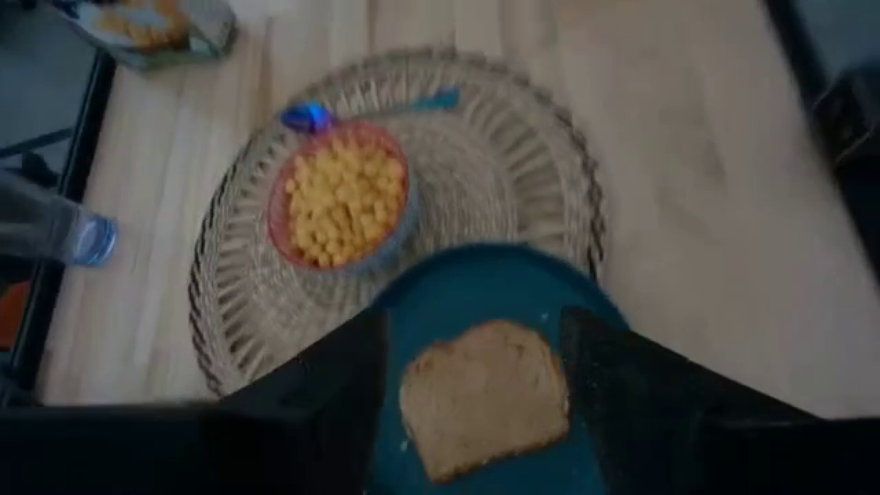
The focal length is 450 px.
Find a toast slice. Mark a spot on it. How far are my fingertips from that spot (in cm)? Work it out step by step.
Where the fingertips would meet: pixel (484, 329), depth ≈ 11.0 cm
Toast slice: pixel (484, 393), depth ≈ 29.2 cm
Forward = object depth - fingertip depth = 29.2 - 11.0 = 18.2 cm
Right of the fingertips ≈ 1.7 cm
Down from the fingertips ≈ 7.5 cm
Total distance = √(forward² + right² + down²) = √(18.2² + 1.7² + 7.5²) = 19.8 cm
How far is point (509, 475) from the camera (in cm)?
27.9
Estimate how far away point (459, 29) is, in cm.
42.8
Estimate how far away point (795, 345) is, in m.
0.261
